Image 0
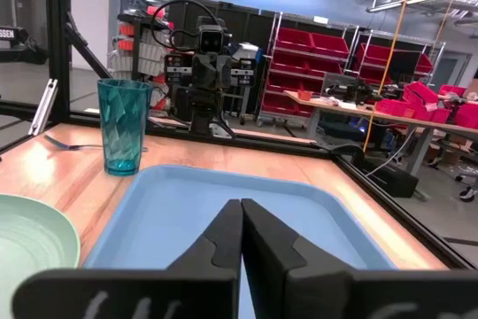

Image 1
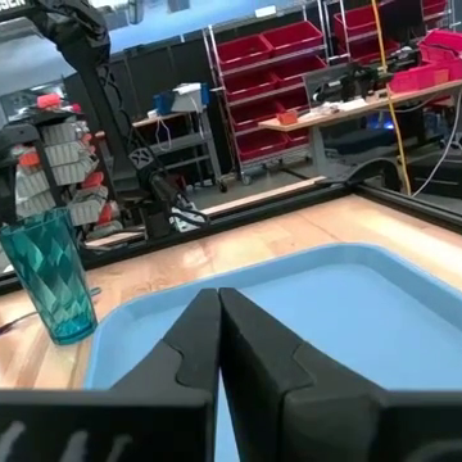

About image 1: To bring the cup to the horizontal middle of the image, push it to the right.
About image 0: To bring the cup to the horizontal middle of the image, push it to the right.
